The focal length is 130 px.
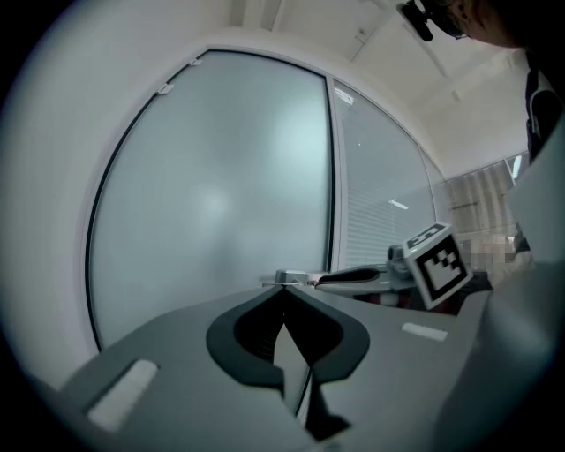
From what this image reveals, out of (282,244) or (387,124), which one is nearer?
(282,244)

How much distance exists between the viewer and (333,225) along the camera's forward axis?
17.18 inches

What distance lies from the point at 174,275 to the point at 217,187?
0.939ft

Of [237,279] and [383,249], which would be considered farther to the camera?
[383,249]

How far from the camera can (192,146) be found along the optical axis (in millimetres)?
352

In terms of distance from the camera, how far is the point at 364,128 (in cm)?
58.8

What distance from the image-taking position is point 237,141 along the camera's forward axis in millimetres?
398

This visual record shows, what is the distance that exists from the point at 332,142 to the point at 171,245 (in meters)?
0.69

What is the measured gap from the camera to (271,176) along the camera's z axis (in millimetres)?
416

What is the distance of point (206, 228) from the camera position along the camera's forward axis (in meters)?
0.34

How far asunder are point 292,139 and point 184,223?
467 mm

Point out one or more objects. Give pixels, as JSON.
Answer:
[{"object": "handle", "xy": [287, 278]}]

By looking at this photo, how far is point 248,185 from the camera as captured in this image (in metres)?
0.39

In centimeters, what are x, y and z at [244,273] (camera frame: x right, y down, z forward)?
(-11.3, 13.8, 35.9)

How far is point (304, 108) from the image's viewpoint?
0.50 metres

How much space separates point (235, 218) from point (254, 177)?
0.473 ft

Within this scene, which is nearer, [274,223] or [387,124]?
[274,223]

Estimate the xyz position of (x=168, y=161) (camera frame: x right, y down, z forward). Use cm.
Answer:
(-37.1, -20.2, 32.4)
